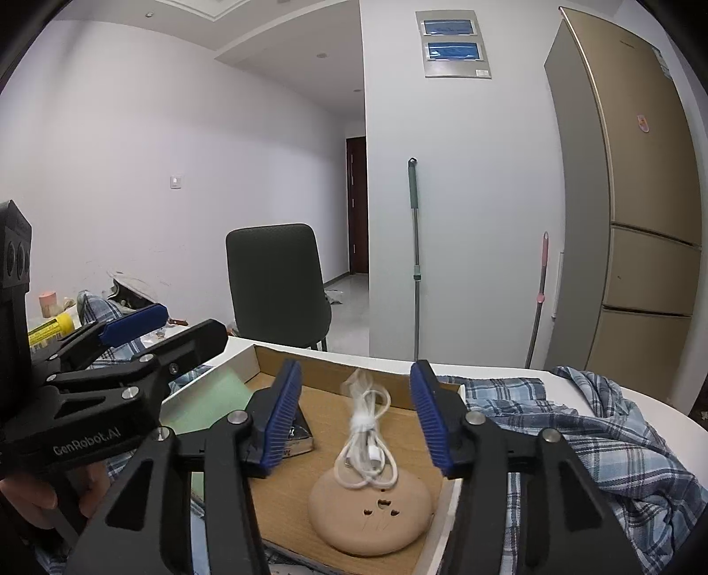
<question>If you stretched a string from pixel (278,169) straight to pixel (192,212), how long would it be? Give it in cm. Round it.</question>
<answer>116 cm</answer>
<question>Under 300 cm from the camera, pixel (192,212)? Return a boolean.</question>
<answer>true</answer>
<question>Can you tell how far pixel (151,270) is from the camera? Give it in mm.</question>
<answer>1403 mm</answer>
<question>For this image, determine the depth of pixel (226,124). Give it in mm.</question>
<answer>1732 mm</answer>
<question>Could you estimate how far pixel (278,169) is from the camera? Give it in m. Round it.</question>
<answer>2.49 m</answer>
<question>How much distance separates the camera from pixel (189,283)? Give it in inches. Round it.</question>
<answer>68 in</answer>
